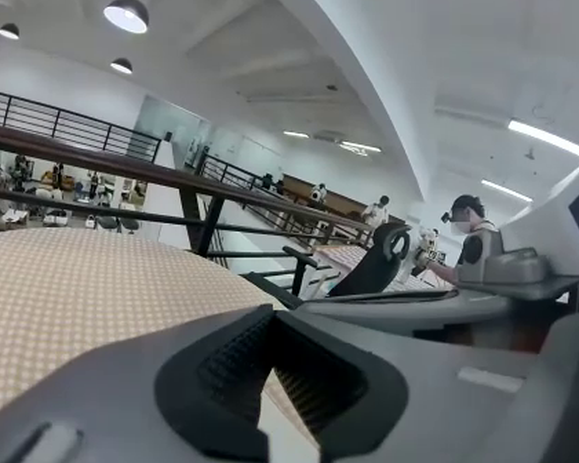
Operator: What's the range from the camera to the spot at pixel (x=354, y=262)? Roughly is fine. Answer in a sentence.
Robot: The depth of the spot at pixel (x=354, y=262) is 1.7 m.
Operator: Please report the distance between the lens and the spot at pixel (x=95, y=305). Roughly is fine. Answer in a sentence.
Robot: The camera sees the spot at pixel (x=95, y=305) at a depth of 0.3 m.
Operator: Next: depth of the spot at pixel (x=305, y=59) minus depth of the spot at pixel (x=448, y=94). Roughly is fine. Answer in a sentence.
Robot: Measured from the camera, the spot at pixel (x=305, y=59) sits behind the spot at pixel (x=448, y=94) by 0.7 m.
